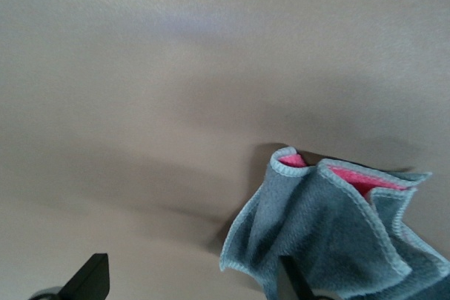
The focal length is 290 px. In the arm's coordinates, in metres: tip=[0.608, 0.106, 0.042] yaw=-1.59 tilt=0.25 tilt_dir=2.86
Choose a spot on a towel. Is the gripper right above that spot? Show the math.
Towel: at (330, 215)
Spot straight below the gripper: (203, 215)
Error right in the picture ≈ 0.081 m
Error up in the picture ≈ 0.019 m
Picture right, in the arm's axes = (cos(yaw), sin(yaw)) = (cos(-1.59), sin(-1.59)) = (-0.019, -1.000)
Picture up, in the arm's axes = (-sin(yaw), cos(yaw)) = (1.000, -0.019)
Move = error right * picture right + error up * picture up = 0.081 * (-0.019, -1.000) + 0.019 * (1.000, -0.019) = (0.017, -0.081) m
New position = tip + move = (0.608, 0.106) + (0.017, -0.081) = (0.625, 0.025) m
Length of the move = sqrt(0.017^2 + (-0.081)^2) = 0.083 m
Lined up (within 0.02 m)? 0.083 >= 0.02, so no
